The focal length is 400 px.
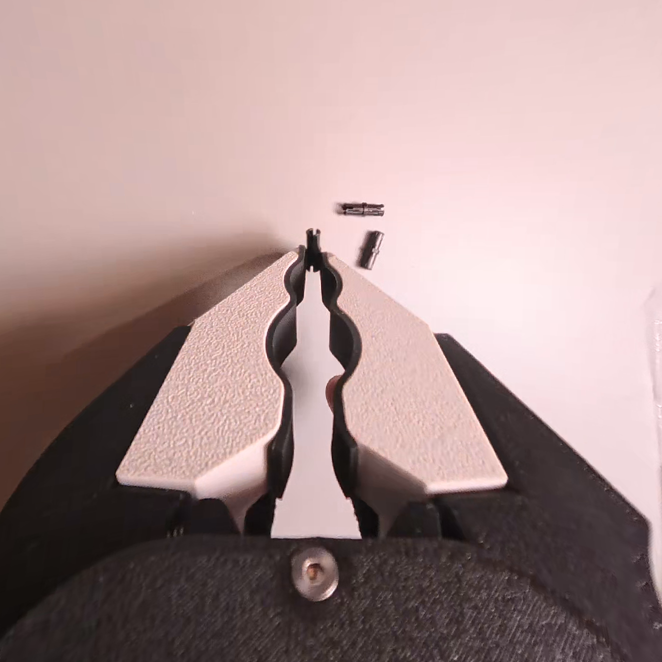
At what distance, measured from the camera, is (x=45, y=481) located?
0.211ft

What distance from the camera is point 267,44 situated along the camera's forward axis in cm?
13.8

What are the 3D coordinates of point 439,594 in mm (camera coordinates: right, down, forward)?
(13, 31, 52)

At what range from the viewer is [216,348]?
0.090 meters

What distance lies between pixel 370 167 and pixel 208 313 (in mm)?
97

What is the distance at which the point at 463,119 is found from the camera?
162 millimetres

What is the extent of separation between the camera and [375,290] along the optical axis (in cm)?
11.0

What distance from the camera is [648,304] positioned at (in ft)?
0.665

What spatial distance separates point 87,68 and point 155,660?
16.4 centimetres

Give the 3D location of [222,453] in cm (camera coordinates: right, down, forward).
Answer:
(-1.9, 2.0, 7.0)

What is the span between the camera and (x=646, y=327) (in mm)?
205

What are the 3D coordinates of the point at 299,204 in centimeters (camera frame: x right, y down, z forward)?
(-1.3, -5.1, 15.4)

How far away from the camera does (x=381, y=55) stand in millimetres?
148

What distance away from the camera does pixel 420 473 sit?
0.224 feet
